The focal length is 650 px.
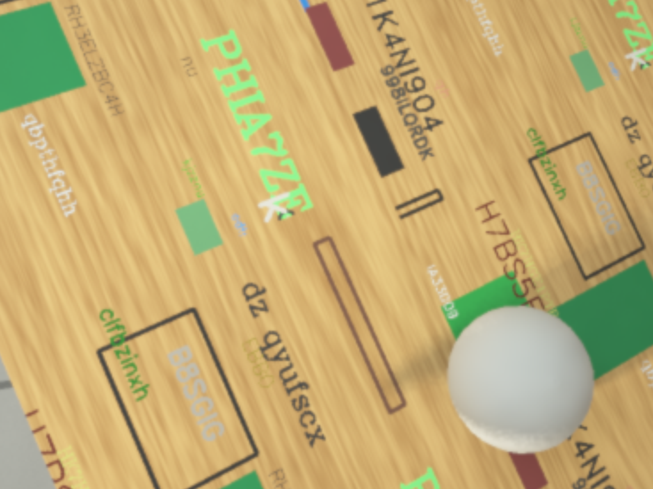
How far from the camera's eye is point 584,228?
0.249 metres

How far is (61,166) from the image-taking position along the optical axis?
0.215 meters

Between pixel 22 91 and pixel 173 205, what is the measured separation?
0.059 metres

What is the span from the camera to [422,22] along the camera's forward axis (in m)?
0.247

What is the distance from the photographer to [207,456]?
0.696ft

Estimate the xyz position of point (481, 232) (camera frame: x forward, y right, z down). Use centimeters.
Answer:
(24.0, 5.8, -0.5)

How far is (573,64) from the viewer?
0.258 m

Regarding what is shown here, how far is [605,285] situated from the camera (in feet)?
0.812

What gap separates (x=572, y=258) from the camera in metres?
0.246

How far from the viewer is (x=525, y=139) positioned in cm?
24.9

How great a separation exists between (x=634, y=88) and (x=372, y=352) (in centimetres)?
15.7

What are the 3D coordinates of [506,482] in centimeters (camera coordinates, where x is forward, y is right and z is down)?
(23.0, 6.3, 8.4)

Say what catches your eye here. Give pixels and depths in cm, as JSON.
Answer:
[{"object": "ball", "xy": [520, 379], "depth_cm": 18.9}]
